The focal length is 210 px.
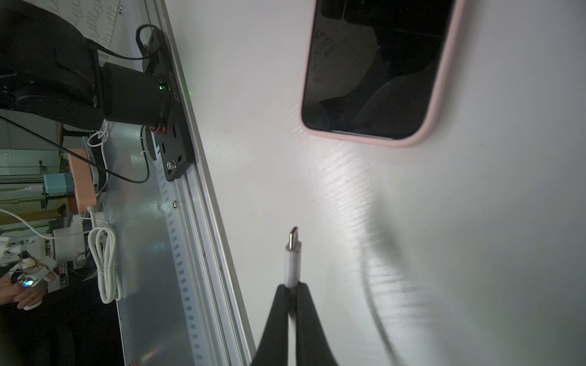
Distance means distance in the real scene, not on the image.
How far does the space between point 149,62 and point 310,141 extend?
29.3 cm

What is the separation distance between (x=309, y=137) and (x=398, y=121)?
58mm

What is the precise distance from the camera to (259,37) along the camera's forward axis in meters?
0.169

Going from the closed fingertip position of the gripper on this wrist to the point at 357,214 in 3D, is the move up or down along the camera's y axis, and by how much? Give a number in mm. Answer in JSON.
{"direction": "up", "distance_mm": 32}

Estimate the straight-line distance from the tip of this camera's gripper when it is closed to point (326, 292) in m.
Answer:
0.055

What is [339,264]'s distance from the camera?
0.133m

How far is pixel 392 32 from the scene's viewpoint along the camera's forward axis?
0.099m

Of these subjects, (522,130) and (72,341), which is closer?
(522,130)

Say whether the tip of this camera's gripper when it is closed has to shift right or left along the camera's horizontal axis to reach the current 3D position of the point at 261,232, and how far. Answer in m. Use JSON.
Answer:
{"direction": "left", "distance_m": 0.026}

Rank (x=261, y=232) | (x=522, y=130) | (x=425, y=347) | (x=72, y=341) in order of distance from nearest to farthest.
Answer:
(x=522, y=130), (x=425, y=347), (x=261, y=232), (x=72, y=341)

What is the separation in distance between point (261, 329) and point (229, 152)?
0.157 metres

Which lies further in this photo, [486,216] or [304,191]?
[304,191]

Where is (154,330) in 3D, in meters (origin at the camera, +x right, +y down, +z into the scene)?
(-0.248, 0.255, 0.374)

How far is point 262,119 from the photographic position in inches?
6.76

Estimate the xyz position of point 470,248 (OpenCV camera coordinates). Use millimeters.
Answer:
(80, 28, 91)

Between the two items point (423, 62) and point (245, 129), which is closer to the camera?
point (423, 62)

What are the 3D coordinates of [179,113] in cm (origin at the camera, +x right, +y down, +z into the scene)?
(-13.7, -7.8, 25.5)

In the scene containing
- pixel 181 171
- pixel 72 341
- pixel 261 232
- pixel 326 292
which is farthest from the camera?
pixel 72 341

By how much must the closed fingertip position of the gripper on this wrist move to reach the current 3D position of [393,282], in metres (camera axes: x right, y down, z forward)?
(0.057, 0.002, 0.018)

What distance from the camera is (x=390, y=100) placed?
0.101 meters

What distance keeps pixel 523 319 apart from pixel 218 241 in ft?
0.733

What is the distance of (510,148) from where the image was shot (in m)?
0.082

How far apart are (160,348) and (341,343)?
39.1 cm

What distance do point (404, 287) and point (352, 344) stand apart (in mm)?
54

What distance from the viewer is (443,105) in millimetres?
93

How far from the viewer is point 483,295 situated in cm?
9.0

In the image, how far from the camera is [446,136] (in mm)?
94
